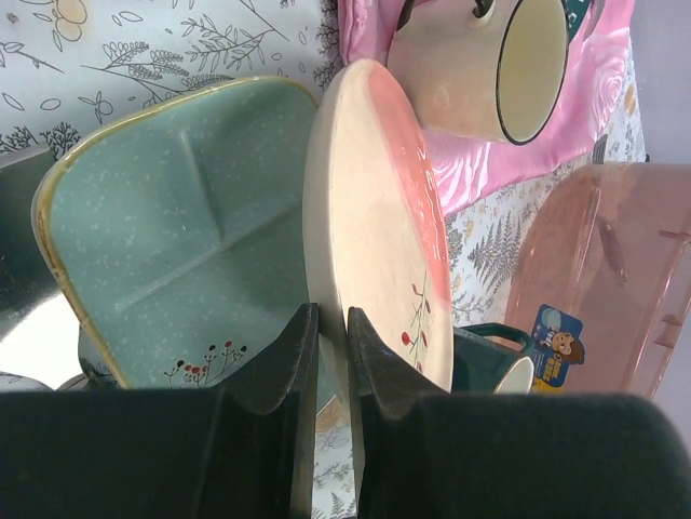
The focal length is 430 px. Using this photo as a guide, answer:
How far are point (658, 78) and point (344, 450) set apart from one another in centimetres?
73.1

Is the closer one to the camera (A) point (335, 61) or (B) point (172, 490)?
(B) point (172, 490)

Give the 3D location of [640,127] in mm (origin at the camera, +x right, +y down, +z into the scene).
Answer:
(549, -246, 755)

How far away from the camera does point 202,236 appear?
0.20 meters

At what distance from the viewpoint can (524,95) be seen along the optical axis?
0.28 metres

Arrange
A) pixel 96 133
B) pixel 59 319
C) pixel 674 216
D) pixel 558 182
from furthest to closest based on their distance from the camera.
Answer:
pixel 558 182
pixel 674 216
pixel 59 319
pixel 96 133

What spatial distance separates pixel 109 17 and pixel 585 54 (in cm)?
51.6

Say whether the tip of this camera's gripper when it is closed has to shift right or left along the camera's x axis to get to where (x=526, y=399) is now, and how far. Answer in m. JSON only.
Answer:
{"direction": "right", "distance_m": 0.016}

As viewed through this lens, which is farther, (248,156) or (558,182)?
(558,182)

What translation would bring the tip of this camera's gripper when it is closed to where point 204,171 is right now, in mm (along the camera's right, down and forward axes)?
(-59, -60, 43)

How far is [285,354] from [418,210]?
0.19 m

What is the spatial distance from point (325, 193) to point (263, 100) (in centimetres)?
6.9

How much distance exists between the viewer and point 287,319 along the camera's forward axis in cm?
26.3

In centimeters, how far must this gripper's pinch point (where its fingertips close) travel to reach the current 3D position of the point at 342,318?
1.3

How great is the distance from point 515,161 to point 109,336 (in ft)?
1.23

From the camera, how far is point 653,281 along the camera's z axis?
0.41 metres

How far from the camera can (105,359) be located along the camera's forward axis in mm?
170

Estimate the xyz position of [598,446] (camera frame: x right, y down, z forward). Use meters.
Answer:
(0.019, 0.013, 0.031)

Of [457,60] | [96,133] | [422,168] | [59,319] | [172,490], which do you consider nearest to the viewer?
[172,490]

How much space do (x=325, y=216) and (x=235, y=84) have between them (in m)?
0.07

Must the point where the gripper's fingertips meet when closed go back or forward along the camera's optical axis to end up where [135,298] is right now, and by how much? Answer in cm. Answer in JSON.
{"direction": "forward", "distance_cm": 3.3}

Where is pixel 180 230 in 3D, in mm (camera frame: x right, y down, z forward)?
(-71, -15, 193)

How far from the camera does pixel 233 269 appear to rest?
220 millimetres

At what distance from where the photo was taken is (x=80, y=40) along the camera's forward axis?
6.59 inches

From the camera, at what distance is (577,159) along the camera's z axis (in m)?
0.58

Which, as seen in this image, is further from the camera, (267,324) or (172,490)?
(267,324)

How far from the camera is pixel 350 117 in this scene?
194 mm
